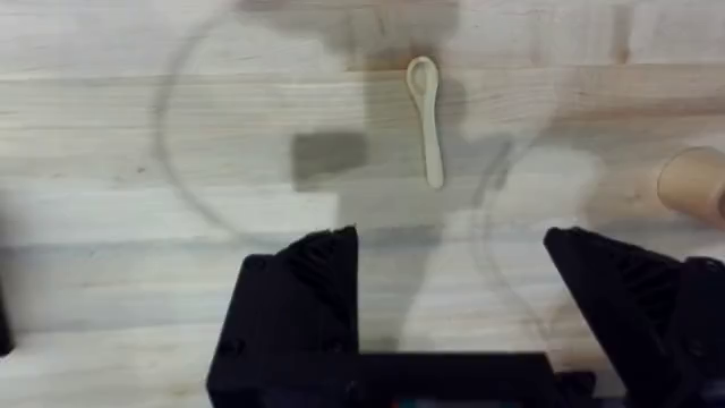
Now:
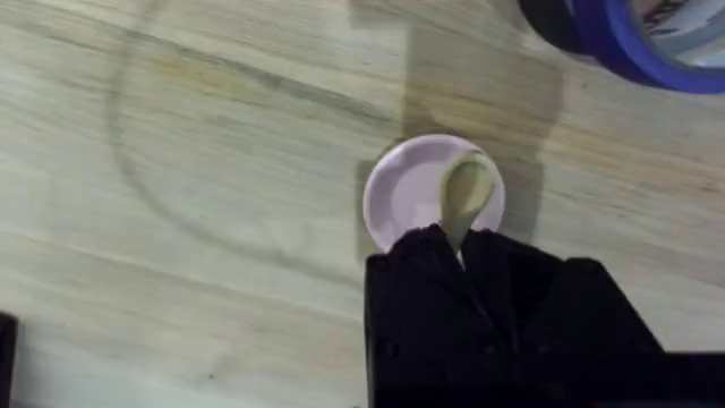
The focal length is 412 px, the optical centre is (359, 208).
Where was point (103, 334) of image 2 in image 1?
[42, 157]
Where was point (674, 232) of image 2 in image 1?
out of view
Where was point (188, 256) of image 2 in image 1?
[78, 57]
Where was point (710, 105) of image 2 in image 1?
out of view
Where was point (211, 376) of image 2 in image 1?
[139, 170]
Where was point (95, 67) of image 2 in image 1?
out of view
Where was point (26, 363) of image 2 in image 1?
out of view
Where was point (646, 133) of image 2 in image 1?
out of view
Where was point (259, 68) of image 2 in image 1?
out of view
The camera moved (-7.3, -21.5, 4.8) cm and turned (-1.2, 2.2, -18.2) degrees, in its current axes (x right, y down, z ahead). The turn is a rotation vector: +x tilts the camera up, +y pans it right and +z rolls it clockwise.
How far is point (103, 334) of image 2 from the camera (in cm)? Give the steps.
Match in image 1: (42, 157)
Lens distortion: small
Without the rotation = (42, 157) rotated by (1.2, -2.2, 18.2) degrees = (49, 44)
Parallax in y = 44 - 334 = -290 px
Pixels from centre = 44 - 208 = -164 px
Depth = (focal length × move down - pixels from centre × move ahead) / parallax = (412 × (-21.5) - (-164) × 4.8) / (-290) = (-8858 - (-787.2)) / (-290) = -8070.8 / (-290) = 27.8 cm
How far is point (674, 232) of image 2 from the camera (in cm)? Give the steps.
Match in image 1: out of view, so can't triangulate
Estimated depth ≈ 24.9 cm
